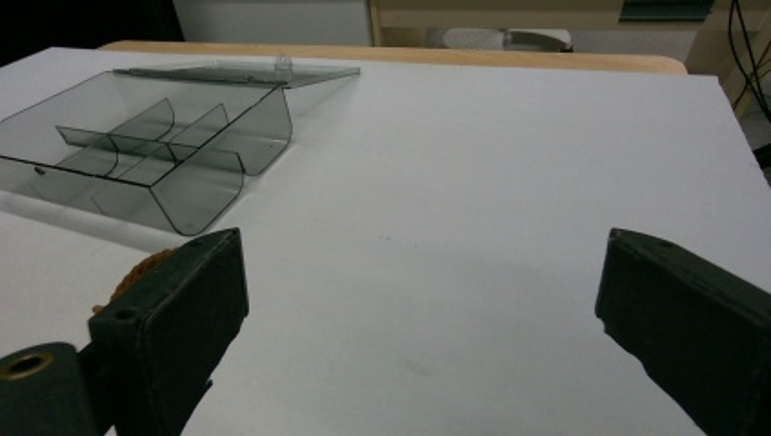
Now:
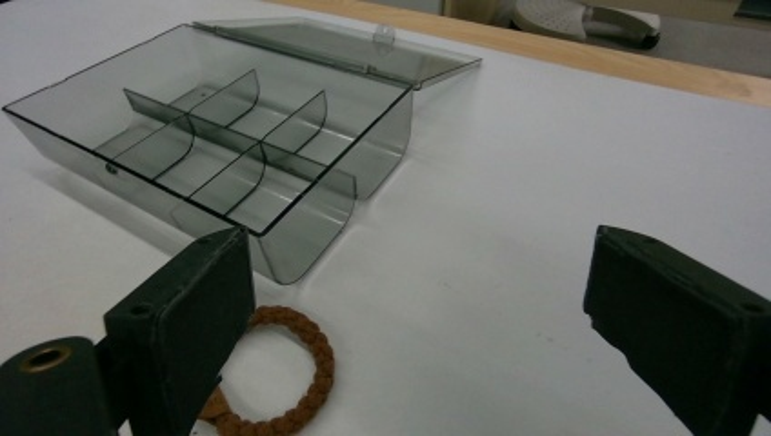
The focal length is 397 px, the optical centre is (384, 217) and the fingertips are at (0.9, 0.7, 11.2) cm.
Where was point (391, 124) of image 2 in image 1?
[266, 113]
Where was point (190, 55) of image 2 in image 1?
[114, 97]
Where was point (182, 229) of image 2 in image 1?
[107, 214]
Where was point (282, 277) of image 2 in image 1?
[182, 229]
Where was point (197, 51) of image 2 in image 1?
[120, 94]
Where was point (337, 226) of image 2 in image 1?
[231, 195]
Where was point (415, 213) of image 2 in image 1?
[297, 179]
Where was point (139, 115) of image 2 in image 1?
[71, 147]
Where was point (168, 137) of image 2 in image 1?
[96, 158]
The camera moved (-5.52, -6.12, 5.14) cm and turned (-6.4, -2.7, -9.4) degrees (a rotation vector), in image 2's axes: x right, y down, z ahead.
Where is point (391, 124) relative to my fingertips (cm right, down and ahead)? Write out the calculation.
Match in image 1: (266, 113)
Lens distortion: small
Corrected for the turn = (266, 113) rotated by (6.4, 2.7, 9.4) degrees = (305, 49)
Parallax in x = 305 - 391 = -86 px
Pixels from centre = 305 - 384 = -79 px
Depth = (focal length * move right - pixels from centre * move ahead) / parallax = (397 * (-5.52) - (-79) * 5.14) / (-86) = (-2191.44 - (-406.06)) / (-86) = -1785.38 / (-86) = 20.8 cm
Right of the camera = (x - centre x) * depth / focal length = (391 - 384) * 20.8 / 397 = 0.4 cm
Down from the camera = (y - centre y) * depth / focal length = (124 - 217) * 20.8 / 397 = -4.9 cm
From the fingertips = (right, down, depth) - fingertips = (0.4, -4.9, 20.8) - (0.9, 0.7, 11.2) = (-0.5, -5.6, 9.6) cm
Would closing now pinch that exact spot? no
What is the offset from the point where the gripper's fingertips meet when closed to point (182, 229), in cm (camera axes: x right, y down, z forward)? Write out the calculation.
Match in image 1: (107, 214)
Lens distortion: small
Corrected for the turn = (107, 214) rotated by (6.4, 2.7, 9.4) degrees = (138, 127)
Parallax in y = 127 - 229 = -102 px
Pixels from centre = 127 - 217 = -90 px
Depth = (focal length * move down - pixels from centre * move ahead) / parallax = (397 * (-6.12) - (-90) * 5.14) / (-102) = (-2429.64 - (-462.6)) / (-102) = -1967.04 / (-102) = 19.3 cm
Right of the camera = (x - centre x) * depth / focal length = (182 - 384) * 19.3 / 397 = -9.8 cm
Down from the camera = (y - centre y) * depth / focal length = (229 - 217) * 19.3 / 397 = 0.6 cm
From the fingertips = (right, down, depth) - fingertips = (-9.8, 0.6, 19.3) - (0.9, 0.7, 11.2) = (-10.7, -0.1, 8.1) cm
Would closing now pinch that exact spot? no
